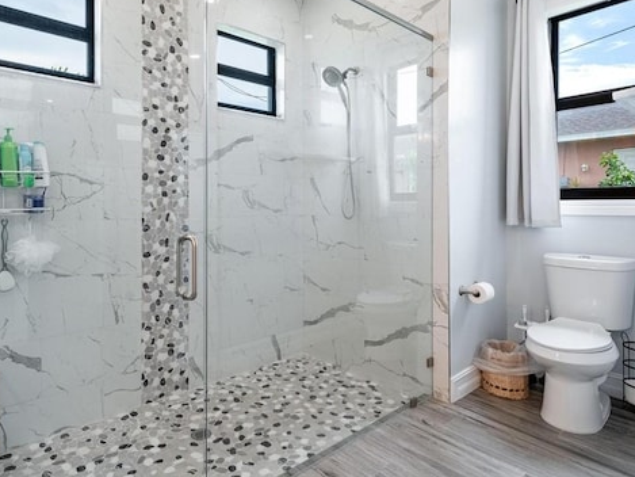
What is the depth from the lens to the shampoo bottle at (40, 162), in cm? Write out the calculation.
Opposite edges: (39, 142), (41, 187)
Actual size across the line of sight ≈ 20.1 cm
Size in the image = √((41 − 39)² + (187 − 142)²) = 45 px
Focal length ≈ 410 px
Distance from the camera = focal length × actual size / size in the image = 410 × 20.1 / 45 = 183.1 cm
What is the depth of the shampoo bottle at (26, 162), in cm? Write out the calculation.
Opposite edges: (24, 142), (27, 188)
Actual size across the line of sight ≈ 19.8 cm
Size in the image = √((27 − 24)² + (188 − 142)²) = 46 px
Distance from the camera = focal length × actual size / size in the image = 410 × 19.8 / 46 = 176.5 cm
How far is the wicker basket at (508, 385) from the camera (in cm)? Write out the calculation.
Opposite edges: (481, 383), (529, 388)
Actual size across the line of sight ≈ 27.8 cm
Size in the image = √((529 − 481)² + (388 − 383)²) = 48 px
Distance from the camera = focal length × actual size / size in the image = 410 × 27.8 / 48 = 237.5 cm
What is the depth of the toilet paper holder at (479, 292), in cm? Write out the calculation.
Opposite edges: (459, 295), (493, 285)
Actual size across the line of sight ≈ 19.8 cm
Size in the image = √((493 − 459)² + (295 − 285)²) = 35 px
Distance from the camera = focal length × actual size / size in the image = 410 × 19.8 / 35 = 231.9 cm
